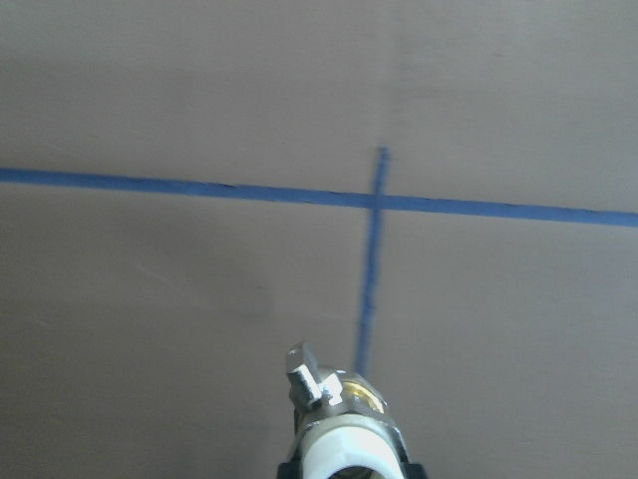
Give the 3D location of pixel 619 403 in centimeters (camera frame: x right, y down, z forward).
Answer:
(20.6, 11.1, 31.7)

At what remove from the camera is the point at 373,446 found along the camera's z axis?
6.63 inches

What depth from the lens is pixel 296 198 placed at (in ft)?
1.032

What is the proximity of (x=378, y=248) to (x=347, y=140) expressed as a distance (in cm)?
7.7

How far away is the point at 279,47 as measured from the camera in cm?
31.9

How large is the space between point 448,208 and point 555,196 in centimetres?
7.6

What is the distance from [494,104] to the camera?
12.67 inches

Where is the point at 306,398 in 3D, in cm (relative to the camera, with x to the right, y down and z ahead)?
(-0.5, 6.5, 19.4)

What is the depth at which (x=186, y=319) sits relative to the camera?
1.011ft

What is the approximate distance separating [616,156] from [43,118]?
39.5cm

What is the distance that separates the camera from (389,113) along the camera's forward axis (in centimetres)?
31.9

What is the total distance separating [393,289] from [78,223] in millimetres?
216

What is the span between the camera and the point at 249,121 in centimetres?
31.6

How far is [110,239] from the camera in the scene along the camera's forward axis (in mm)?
309

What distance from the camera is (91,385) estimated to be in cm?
30.4

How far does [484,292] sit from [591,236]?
0.280 feet

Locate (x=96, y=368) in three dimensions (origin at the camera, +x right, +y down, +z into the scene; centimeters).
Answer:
(-14.7, 8.3, 30.5)

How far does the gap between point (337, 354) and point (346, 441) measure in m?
0.143
